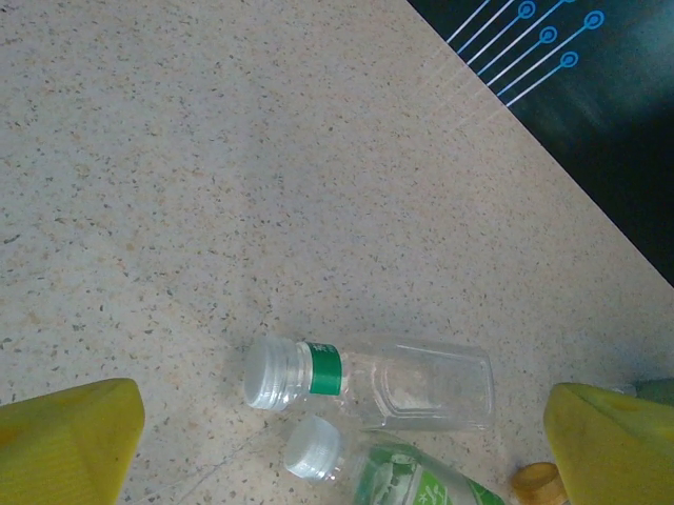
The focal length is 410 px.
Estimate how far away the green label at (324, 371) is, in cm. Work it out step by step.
Real size ≈ 2.8 cm
Opposite edges: (323, 344), (326, 393)
Size in pixels = √((326 - 323)² + (393 - 344)²) = 49 px
Distance from the camera = focal length × real size / size in pixels = 410 × 2.8 / 49 = 23.4 cm
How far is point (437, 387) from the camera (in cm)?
25.5
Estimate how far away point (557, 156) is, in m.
0.537
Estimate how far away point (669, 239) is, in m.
0.547
